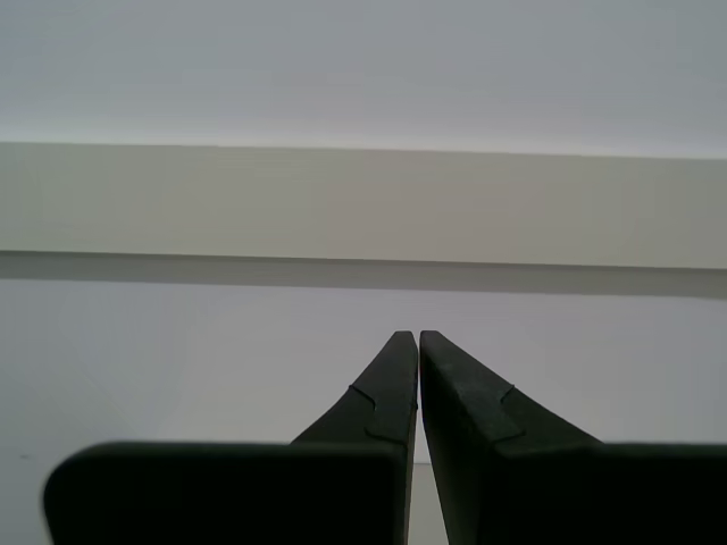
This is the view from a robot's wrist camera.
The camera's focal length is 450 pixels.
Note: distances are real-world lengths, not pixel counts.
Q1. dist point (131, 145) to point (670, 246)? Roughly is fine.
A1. They're about 58 centimetres apart.

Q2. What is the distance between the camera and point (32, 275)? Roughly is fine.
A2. Depth: 52 centimetres.

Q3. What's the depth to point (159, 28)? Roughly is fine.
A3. I'd say 43 centimetres.

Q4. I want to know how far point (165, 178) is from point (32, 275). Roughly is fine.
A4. About 23 centimetres.

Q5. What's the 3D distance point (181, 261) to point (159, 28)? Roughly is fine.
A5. Around 24 centimetres, point to point.

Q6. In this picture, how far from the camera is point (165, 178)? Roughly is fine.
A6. 45 centimetres, roughly.

